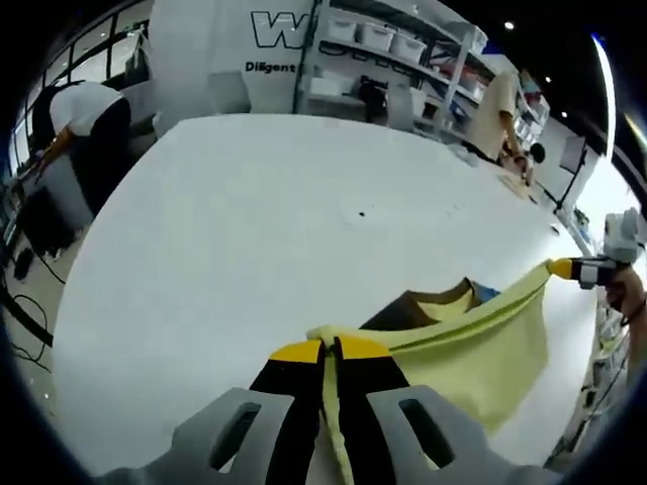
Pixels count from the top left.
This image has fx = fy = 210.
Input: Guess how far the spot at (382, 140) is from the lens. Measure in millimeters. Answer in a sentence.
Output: The spot at (382, 140) appears at a camera distance of 650 mm.
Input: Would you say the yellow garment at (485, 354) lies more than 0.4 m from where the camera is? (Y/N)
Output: N
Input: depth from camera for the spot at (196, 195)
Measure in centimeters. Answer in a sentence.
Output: From the viewpoint of this photo, the spot at (196, 195) is 29.1 cm away.
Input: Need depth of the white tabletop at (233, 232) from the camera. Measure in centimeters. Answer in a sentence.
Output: The white tabletop at (233, 232) has a depth from the camera of 25.5 cm.
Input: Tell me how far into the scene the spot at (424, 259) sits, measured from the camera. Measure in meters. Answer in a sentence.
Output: Relative to the camera, the spot at (424, 259) sits at a depth of 0.289 m.
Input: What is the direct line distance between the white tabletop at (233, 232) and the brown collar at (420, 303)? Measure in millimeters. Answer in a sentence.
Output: The real-world distance between the white tabletop at (233, 232) and the brown collar at (420, 303) is approximately 244 mm.
